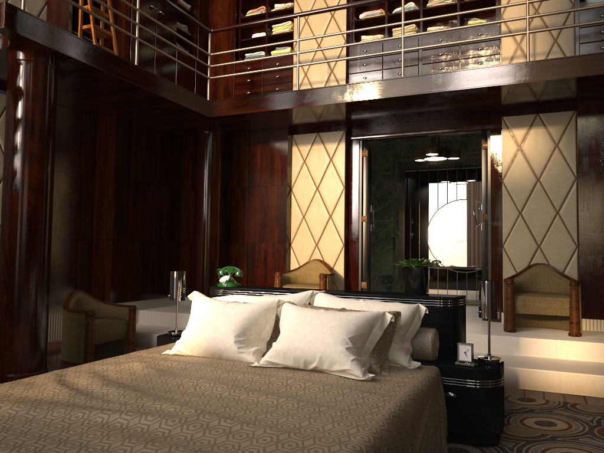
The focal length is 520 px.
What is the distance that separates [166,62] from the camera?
5484 millimetres

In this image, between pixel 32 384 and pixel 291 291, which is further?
pixel 291 291

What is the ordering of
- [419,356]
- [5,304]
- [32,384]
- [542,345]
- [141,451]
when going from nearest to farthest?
[141,451]
[32,384]
[419,356]
[5,304]
[542,345]

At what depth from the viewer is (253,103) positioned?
4939 millimetres

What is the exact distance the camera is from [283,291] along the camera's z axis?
3072 mm

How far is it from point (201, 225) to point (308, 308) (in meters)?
3.28

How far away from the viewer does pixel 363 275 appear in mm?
5365

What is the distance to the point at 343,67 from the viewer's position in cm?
540

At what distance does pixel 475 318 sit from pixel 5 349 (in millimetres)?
3974

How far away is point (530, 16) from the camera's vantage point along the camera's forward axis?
403cm

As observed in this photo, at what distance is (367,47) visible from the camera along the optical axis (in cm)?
536

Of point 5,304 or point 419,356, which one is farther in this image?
point 5,304

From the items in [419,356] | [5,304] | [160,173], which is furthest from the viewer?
[160,173]

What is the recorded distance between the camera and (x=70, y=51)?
11.8ft

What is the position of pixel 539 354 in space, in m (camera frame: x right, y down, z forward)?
(1.75, 0.94, 3.85)

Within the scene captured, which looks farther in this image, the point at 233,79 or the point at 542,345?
the point at 233,79

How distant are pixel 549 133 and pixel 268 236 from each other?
285cm

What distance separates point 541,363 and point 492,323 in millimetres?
1064

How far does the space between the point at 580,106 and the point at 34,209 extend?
4.32m

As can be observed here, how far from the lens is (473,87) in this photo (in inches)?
163

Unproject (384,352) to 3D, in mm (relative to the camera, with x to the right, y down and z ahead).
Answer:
(362, 554, 2303)

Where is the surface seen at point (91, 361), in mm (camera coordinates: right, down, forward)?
(-1603, 1027, 3987)

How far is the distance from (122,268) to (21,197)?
1.84 metres
